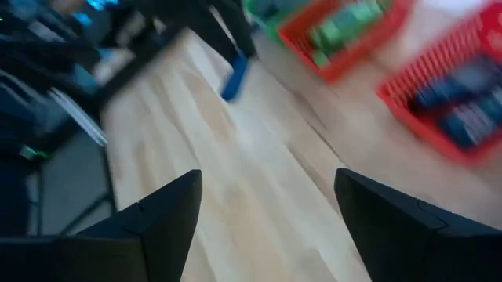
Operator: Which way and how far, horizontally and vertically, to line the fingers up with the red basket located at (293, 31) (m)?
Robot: 0.056 right, 0.074 up
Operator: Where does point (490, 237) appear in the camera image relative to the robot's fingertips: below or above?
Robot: below
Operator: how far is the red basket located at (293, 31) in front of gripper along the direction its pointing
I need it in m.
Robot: 0.327
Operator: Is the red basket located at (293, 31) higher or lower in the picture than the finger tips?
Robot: higher
